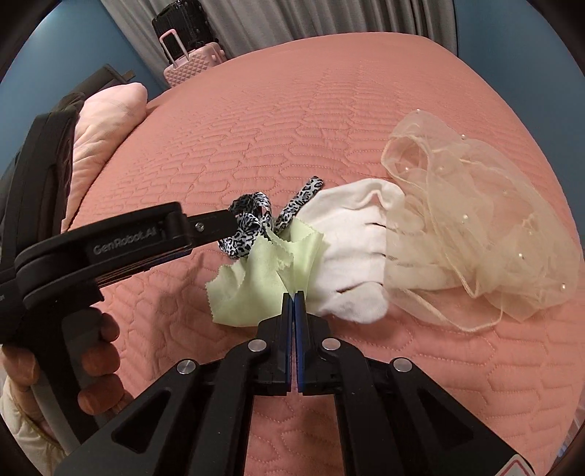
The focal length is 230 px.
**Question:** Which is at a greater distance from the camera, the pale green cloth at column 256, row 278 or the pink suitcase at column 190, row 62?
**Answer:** The pink suitcase.

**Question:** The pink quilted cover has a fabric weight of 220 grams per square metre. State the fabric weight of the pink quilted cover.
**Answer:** The pink quilted cover has a fabric weight of 220 grams per square metre.

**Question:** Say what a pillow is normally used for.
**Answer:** Resting your head on

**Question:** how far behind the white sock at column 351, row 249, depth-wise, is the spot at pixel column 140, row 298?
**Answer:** Approximately 2.3 inches.

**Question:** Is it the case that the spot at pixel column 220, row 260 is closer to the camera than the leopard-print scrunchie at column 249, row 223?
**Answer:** No.

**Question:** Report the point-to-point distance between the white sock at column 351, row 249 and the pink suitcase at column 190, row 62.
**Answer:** Approximately 64.3 inches.

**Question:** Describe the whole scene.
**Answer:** Several small pieces of fabric, including pale green, white, sheer beige and black-and-white patterned ones, lie bunched together on a pink quilted surface. A black gripper reaches in from the bottom, and a hand is visible at the left edge. Curtains and a pink object with a handle are in the background.

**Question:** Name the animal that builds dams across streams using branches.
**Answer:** The beaver

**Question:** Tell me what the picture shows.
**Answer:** A black gripper reaches toward a small group of crumpled fabric pieces on a pink quilted bed.

